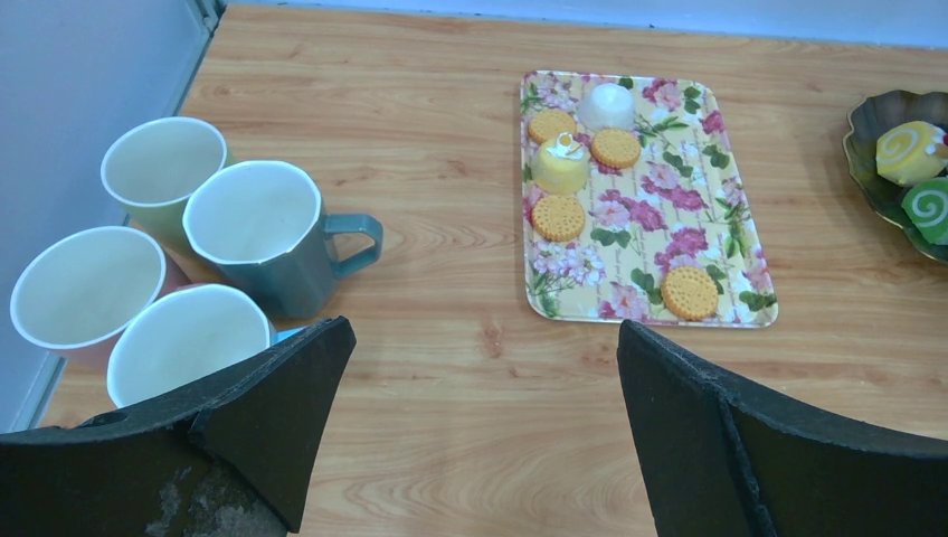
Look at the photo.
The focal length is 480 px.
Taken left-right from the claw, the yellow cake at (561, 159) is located 72 mm to the right.
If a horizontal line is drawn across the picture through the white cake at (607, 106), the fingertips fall below it.
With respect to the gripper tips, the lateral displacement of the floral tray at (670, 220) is 176 mm to the right.
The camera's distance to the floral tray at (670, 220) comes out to 452 mm.
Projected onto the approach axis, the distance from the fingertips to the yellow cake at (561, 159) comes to 278 mm.
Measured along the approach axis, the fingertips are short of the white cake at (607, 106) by 355 mm.
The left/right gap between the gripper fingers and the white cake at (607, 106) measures 126 mm to the right.
